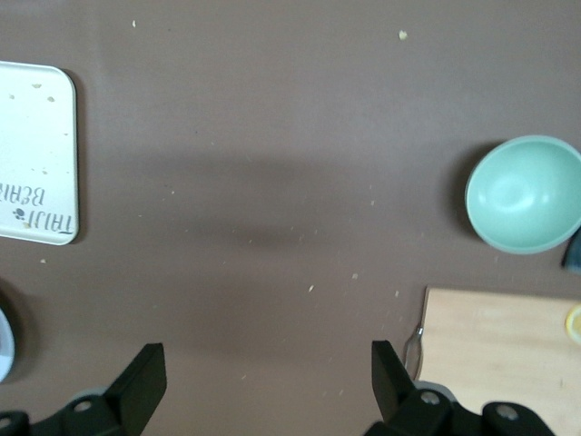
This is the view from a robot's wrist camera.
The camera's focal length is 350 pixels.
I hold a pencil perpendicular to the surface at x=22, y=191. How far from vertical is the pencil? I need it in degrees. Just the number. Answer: 0
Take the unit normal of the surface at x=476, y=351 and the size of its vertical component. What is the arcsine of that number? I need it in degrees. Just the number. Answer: 90
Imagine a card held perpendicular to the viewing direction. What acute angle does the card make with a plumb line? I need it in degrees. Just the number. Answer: 76
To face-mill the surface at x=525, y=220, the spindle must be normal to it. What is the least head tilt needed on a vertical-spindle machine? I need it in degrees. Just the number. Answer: 37
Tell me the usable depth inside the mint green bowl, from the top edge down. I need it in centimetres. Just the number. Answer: 4.2
